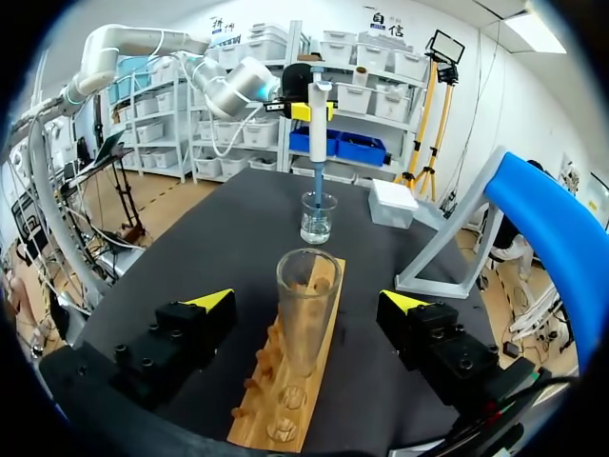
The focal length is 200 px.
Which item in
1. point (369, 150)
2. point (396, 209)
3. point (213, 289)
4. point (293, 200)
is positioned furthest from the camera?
point (369, 150)

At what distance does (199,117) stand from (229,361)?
2842mm

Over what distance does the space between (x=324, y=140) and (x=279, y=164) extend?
66.58 inches

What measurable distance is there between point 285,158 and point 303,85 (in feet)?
5.177

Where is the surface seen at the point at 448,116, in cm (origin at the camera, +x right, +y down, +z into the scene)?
(156.2, -118.2, 160.2)

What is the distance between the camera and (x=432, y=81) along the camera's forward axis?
40.90 inches

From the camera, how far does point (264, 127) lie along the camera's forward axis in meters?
1.596

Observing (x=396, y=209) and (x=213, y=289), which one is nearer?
(x=213, y=289)

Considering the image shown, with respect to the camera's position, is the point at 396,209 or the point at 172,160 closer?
the point at 396,209

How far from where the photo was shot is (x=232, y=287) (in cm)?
28.3

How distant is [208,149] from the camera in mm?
2261

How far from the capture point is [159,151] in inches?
88.90

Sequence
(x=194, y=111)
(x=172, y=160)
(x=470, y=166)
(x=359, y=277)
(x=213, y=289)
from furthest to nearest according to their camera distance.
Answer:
1. (x=172, y=160)
2. (x=194, y=111)
3. (x=470, y=166)
4. (x=359, y=277)
5. (x=213, y=289)

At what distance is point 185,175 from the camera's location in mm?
2323

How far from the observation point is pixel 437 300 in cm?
28.3

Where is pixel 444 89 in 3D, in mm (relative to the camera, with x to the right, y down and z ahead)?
(1484, -1444, 1444)

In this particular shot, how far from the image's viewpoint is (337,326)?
0.814ft

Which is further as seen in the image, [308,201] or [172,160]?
[172,160]

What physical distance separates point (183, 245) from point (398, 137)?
88.67 inches

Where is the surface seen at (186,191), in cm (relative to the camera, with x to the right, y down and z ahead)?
(-143.6, -36.3, 204.3)

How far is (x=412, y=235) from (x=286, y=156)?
1.592 metres

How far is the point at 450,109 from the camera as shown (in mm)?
1553

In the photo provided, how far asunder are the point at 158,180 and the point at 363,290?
3.090 metres
